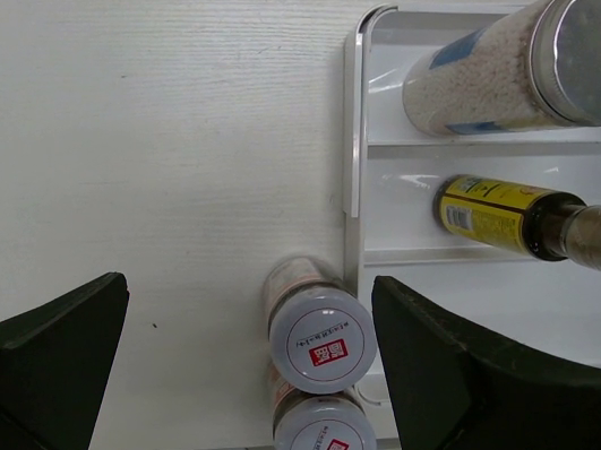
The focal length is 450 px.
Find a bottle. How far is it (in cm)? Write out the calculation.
Location: (541, 224)
Edge pixels: (530, 254), (544, 189)
Span in the image = sqrt((544 - 530)^2 + (254 - 189)^2) = 66 px
True span: about 3.5 cm
Distance = focal length * true span / span in the image = 450 * 3.5 / 66 = 23.9 cm
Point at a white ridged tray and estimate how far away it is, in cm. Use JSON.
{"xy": [569, 310], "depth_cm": 35.2}
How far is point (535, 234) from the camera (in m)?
0.224
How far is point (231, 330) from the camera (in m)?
0.346
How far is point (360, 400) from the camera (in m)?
0.314
